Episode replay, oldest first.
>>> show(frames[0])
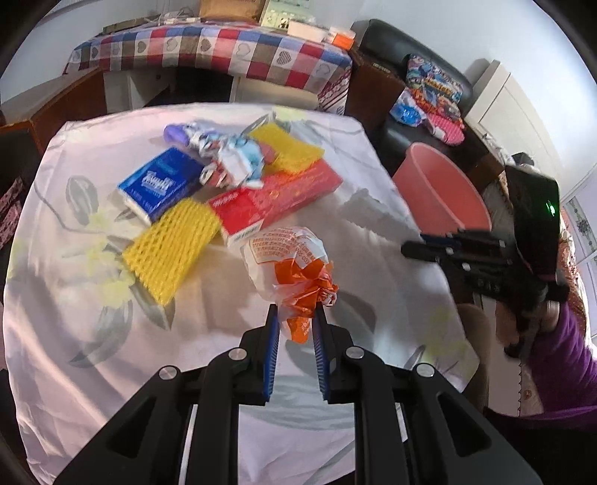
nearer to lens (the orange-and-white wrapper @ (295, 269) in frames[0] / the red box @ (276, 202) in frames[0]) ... orange-and-white wrapper
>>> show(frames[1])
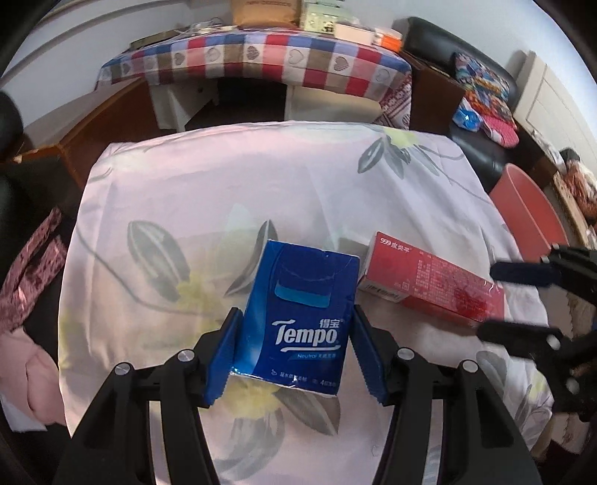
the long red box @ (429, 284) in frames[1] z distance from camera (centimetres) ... 14
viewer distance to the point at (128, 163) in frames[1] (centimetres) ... 19
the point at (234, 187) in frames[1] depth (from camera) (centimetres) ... 20
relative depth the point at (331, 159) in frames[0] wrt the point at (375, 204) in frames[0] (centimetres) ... 10
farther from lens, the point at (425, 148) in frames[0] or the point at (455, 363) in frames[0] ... point at (425, 148) in frames[0]
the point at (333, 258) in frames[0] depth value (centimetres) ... 22
